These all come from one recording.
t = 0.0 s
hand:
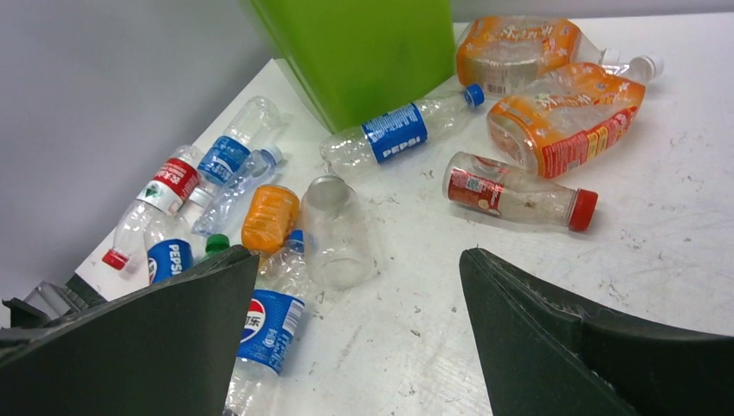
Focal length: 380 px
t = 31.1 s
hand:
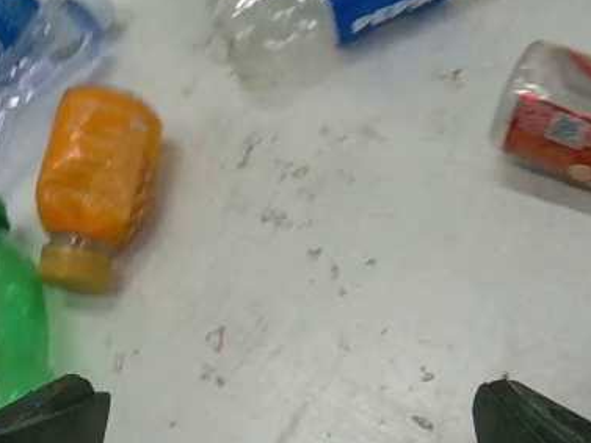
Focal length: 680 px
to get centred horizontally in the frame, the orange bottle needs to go right.
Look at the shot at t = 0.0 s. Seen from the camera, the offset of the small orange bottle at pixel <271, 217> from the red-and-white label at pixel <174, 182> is 192 millimetres to the right, 53 millimetres down and 133 millimetres back.
